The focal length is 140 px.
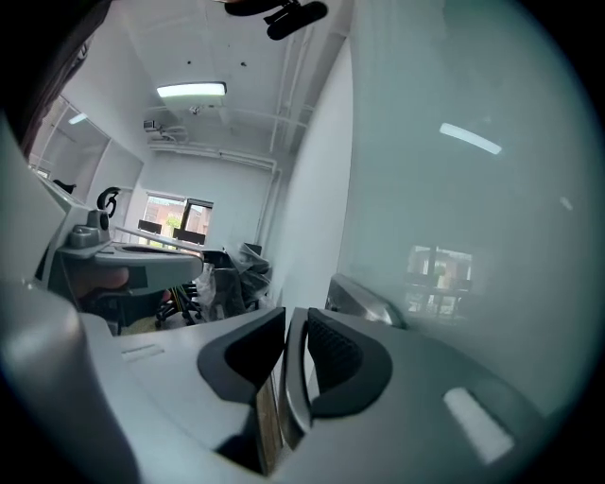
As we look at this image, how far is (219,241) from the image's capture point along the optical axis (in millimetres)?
2888

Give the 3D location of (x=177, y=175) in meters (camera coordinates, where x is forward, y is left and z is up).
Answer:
(2.589, 2.911, 1.565)

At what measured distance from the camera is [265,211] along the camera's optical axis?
3057 millimetres

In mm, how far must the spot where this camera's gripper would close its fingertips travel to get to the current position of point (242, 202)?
3275

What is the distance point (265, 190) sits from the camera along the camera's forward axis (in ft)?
10.135

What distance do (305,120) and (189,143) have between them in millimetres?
2591

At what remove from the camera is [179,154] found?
2546mm

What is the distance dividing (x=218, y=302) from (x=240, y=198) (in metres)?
2.410

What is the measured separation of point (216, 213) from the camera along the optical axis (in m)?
2.871

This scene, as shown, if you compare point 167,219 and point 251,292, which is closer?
point 251,292

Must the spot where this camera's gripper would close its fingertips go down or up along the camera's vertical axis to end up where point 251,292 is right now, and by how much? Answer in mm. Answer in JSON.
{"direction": "down", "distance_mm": 452}

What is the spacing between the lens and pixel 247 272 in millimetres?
1181

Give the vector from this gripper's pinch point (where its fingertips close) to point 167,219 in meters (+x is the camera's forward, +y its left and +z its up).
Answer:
(2.573, 3.158, 0.566)

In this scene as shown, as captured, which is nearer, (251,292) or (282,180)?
(251,292)

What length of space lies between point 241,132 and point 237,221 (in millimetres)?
2145

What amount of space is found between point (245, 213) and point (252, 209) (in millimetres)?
187

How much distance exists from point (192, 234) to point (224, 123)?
8.381 feet

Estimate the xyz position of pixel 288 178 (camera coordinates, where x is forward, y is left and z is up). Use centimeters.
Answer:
(317.6, 26.0, 147.7)

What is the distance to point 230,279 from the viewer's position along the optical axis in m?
1.220

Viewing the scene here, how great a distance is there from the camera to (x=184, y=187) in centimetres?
266.7

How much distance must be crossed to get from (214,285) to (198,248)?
203.5 cm

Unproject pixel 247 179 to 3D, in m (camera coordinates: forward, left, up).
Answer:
(2.987, 1.196, 1.410)

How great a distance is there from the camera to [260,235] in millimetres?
3042
